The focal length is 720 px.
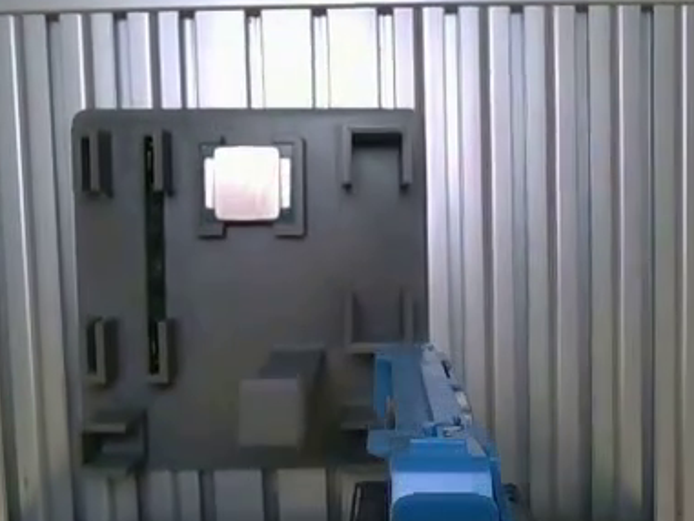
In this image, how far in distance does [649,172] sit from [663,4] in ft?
0.335

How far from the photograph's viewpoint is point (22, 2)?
436mm

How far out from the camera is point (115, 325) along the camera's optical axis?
1.414 feet

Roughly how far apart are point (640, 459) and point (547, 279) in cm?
12.9

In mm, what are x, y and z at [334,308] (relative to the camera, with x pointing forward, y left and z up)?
(433, 7, -29)

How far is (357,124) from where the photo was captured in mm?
429

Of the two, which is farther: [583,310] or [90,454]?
[583,310]

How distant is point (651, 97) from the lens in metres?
0.435

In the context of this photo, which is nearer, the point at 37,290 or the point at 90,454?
the point at 90,454

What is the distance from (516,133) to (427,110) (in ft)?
0.186

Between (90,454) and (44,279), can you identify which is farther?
(44,279)

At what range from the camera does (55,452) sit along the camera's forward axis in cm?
44.1

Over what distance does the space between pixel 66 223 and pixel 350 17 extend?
21.1 centimetres

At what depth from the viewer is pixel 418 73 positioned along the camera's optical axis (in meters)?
0.435

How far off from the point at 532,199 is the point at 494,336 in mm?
87

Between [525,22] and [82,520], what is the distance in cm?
40.7

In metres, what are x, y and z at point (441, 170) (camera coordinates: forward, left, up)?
(0.434, -0.058, 0.054)

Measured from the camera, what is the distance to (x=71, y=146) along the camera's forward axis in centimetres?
41.0

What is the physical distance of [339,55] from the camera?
43.5 cm

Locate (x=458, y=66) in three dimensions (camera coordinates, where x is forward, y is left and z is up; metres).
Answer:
(0.435, -0.068, 0.117)

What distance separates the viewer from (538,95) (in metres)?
0.433
